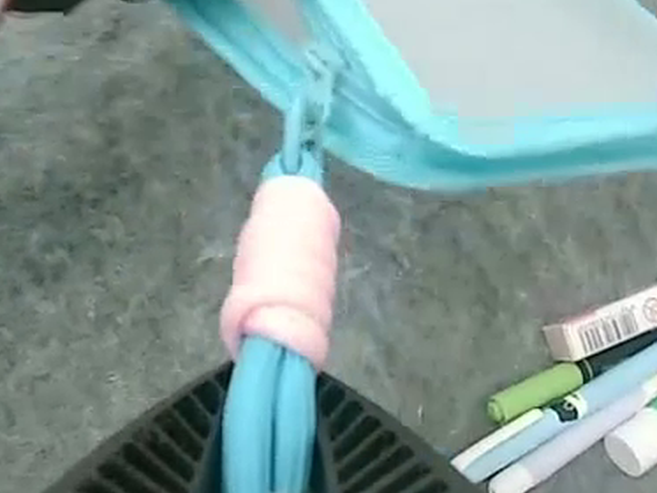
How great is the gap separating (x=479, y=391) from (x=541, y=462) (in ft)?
0.117

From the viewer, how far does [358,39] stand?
7.37 inches

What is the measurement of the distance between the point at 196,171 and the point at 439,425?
0.137 metres

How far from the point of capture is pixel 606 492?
1.052ft

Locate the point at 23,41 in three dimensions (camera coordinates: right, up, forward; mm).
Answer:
(-116, 78, 306)

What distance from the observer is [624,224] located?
0.355m

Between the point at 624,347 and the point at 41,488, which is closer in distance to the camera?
the point at 41,488

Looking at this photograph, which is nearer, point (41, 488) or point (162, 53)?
point (41, 488)

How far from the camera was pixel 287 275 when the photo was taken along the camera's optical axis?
0.415 feet

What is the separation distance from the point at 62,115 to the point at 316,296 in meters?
0.210

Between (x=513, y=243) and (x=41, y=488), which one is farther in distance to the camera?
(x=513, y=243)

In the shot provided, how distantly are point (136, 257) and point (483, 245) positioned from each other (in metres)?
0.142

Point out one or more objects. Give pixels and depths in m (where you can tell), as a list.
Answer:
- slider (312,101)
- pink bead (280,268): 0.127 m

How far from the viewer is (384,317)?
1.033 ft

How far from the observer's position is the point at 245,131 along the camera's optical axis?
320 mm

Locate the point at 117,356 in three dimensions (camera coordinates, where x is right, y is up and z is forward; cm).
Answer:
(-7.6, -4.0, 28.6)

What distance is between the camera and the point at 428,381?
0.313 meters

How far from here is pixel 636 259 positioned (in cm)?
35.3
